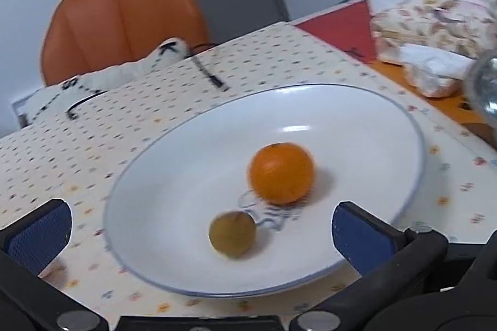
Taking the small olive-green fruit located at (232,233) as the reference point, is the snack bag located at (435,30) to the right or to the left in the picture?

right

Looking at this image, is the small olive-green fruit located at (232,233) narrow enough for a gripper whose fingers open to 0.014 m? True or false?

false

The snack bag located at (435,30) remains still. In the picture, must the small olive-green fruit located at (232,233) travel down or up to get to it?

up

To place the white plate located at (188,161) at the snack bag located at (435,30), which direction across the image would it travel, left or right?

right

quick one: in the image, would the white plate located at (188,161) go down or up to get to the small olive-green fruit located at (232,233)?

down

